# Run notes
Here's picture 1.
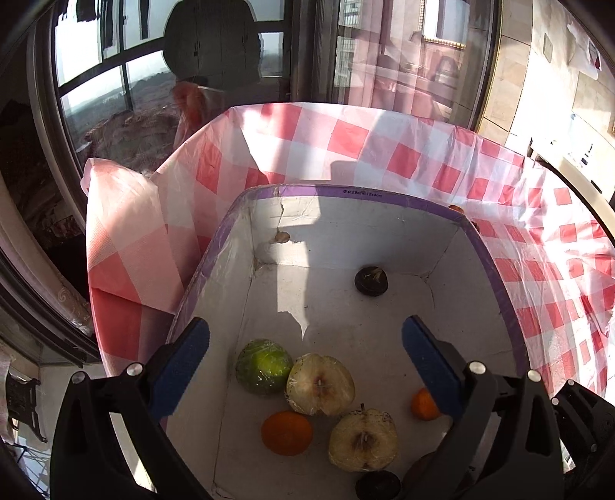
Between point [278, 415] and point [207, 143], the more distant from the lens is point [207, 143].
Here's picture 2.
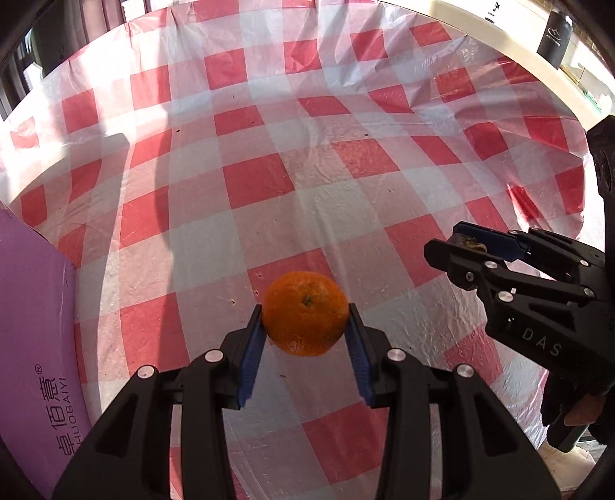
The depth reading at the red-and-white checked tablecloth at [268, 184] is 202 millimeters.
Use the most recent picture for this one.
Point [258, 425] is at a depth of 119 millimeters.
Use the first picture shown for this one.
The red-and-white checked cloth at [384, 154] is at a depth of 364 millimeters.
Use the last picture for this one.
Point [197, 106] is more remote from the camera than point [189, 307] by 104 millimeters.
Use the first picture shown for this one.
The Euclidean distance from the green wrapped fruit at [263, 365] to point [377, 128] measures 366 millimeters.
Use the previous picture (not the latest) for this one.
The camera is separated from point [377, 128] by 332 millimeters.
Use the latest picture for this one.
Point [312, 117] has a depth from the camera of 255 millimeters.
